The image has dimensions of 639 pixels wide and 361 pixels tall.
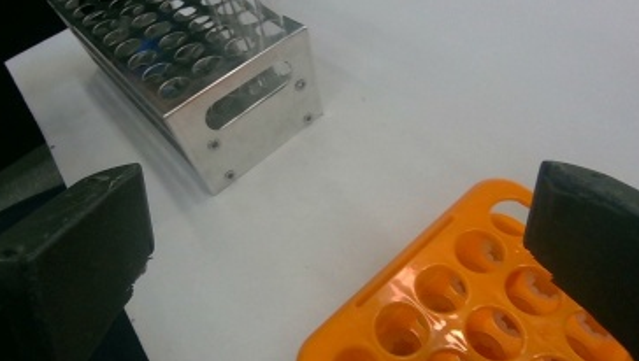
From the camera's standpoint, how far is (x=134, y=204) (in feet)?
0.26

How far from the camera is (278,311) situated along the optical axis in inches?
7.86

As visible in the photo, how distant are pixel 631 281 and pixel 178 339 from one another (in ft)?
0.65

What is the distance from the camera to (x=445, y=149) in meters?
0.25

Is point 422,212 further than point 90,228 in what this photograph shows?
Yes

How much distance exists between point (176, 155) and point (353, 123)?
0.443 feet

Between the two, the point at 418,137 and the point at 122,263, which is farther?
the point at 418,137

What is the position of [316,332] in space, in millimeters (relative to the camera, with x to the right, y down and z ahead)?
(-1, 58, 145)

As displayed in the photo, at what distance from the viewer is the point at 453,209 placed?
0.543 feet

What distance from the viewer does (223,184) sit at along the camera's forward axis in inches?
10.03

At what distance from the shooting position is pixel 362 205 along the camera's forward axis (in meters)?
0.23

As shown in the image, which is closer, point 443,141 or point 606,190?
point 606,190

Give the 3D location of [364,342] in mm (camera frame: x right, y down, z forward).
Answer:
(16, 59, 138)

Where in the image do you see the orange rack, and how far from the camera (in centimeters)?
[466, 318], 13.8 centimeters

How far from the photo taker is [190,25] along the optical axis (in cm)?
25.4

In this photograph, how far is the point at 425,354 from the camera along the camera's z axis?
0.434 feet

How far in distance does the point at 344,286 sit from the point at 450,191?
3.32 inches

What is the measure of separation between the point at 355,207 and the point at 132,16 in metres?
0.22
